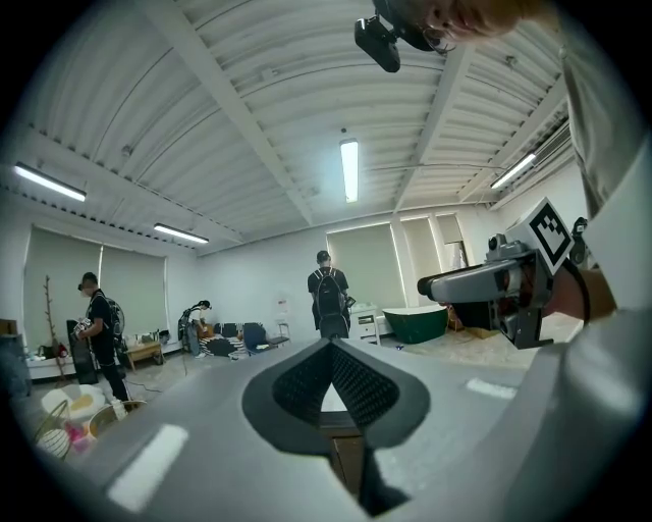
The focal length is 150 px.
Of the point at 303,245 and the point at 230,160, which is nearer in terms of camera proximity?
the point at 230,160

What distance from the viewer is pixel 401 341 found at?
2460mm

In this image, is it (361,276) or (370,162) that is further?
(361,276)

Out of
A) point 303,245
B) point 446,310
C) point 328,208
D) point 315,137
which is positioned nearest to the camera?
point 315,137

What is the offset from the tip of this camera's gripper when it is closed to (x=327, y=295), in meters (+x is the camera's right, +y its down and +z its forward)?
(-0.001, 0.347, 1.685)

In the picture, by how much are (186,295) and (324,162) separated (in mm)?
4598

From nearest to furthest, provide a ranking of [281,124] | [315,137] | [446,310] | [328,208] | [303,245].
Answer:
1. [281,124]
2. [315,137]
3. [446,310]
4. [328,208]
5. [303,245]

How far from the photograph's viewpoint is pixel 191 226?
2.448 meters

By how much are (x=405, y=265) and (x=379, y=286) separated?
730 millimetres

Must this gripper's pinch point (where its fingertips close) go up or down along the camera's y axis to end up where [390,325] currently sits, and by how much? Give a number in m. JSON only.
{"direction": "down", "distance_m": 1.155}

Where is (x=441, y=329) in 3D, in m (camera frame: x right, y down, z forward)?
(1.991, 1.188, 2.170)

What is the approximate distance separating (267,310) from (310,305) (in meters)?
1.043

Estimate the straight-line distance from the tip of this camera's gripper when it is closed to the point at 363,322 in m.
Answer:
2.781

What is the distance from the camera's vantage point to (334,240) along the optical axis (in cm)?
343.7

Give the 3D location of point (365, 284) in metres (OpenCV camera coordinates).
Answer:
(0.815, 0.499, 3.187)

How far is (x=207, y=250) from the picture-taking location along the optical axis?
3.686 m

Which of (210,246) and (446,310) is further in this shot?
(210,246)

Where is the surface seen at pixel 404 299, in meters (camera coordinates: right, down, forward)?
(1.666, 0.807, 3.023)

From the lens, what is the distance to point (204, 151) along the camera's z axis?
46.65 inches

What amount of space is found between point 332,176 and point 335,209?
1033 millimetres

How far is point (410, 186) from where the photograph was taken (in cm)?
216.6

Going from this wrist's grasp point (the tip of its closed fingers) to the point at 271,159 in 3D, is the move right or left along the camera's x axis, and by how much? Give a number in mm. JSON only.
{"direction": "left", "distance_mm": 626}

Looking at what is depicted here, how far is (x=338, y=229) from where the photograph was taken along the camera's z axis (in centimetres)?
340.2

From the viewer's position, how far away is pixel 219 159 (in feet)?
4.493

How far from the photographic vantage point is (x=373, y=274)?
10.477 ft

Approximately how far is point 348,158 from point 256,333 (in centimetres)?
284.7

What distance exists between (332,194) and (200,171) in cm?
203.3
